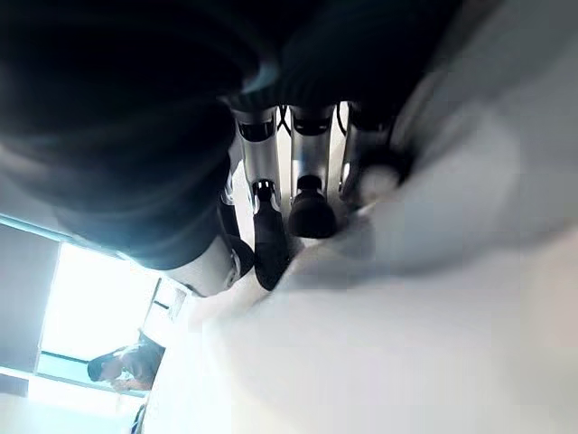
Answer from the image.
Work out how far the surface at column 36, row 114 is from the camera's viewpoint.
4.8 cm
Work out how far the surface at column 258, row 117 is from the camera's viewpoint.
12.1 cm
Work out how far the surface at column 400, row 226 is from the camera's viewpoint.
9.5 cm
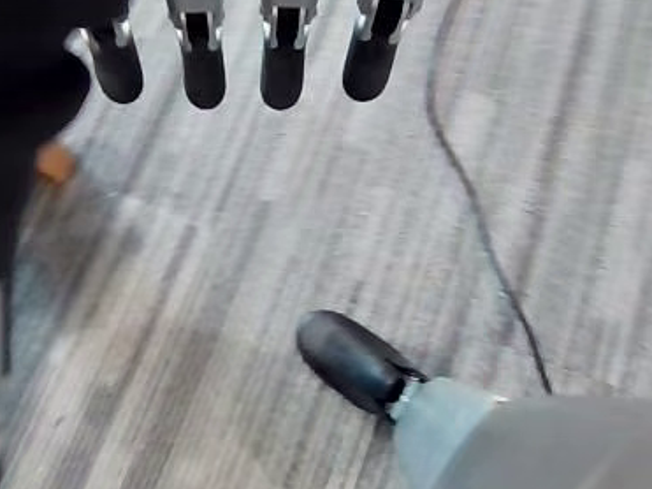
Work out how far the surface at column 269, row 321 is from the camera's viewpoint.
57.5 cm
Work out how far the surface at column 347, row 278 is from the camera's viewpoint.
58.4 cm
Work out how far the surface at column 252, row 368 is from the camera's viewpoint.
56.5 cm
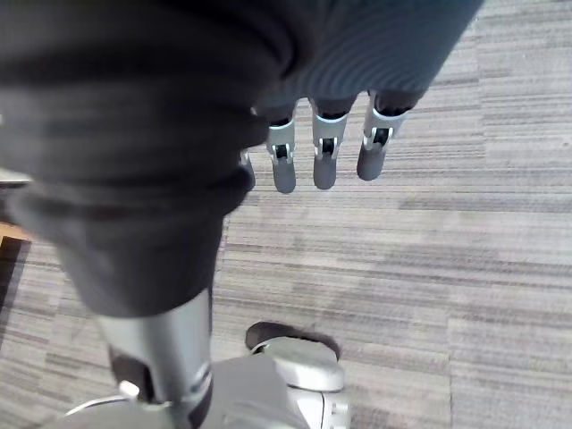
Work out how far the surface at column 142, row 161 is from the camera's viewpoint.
5.1 cm
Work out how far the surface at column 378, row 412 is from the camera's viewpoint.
45.7 cm
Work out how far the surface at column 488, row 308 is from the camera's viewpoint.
45.3 cm
